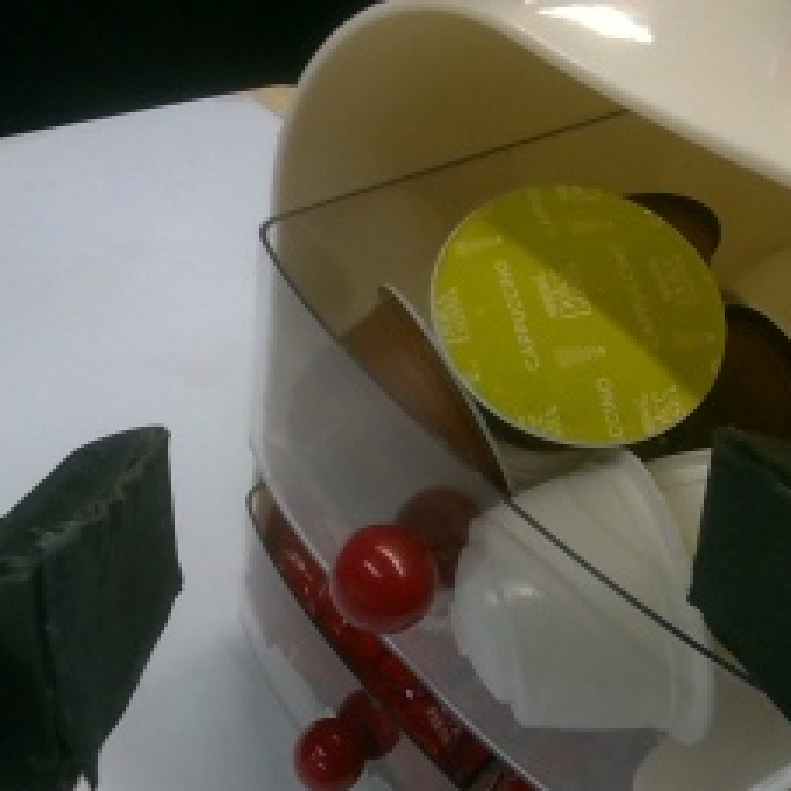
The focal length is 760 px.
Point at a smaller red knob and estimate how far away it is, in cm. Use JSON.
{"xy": [327, 754], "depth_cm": 17.7}
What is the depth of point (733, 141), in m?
0.080
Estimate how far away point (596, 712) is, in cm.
12.8
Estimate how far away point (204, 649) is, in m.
0.251
